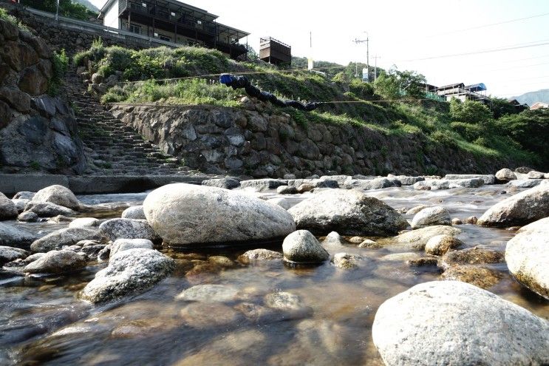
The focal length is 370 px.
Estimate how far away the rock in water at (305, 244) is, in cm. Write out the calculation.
Opposite edges: (282, 251), (327, 251)
Actual span ≈ 30.9 cm
Span in pixels = 327 − 282 = 45 px
Depth = focal length × actual span ÷ span in pixels = 370 × 30.9 ÷ 45 = 254.1 cm
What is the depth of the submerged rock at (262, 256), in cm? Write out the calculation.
Opposite edges: (238, 259), (281, 253)
Actual span ≈ 31.0 cm
Span in pixels = √((281 − 238)² + (259 − 253)²) = 43 px
Depth = focal length × actual span ÷ span in pixels = 370 × 31.0 ÷ 43 = 266.7 cm
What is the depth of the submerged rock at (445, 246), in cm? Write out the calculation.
Opposite edges: (425, 252), (457, 237)
Actual span ≈ 24.9 cm
Span in pixels = √((457 − 425)² + (252 − 237)²) = 35 px
Depth = focal length × actual span ÷ span in pixels = 370 × 24.9 ÷ 35 = 263.2 cm
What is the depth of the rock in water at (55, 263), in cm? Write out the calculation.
Opposite edges: (25, 265), (85, 265)
Actual span ≈ 37.6 cm
Span in pixels = 85 − 25 = 60 px
Depth = focal length × actual span ÷ span in pixels = 370 × 37.6 ÷ 60 = 231.9 cm
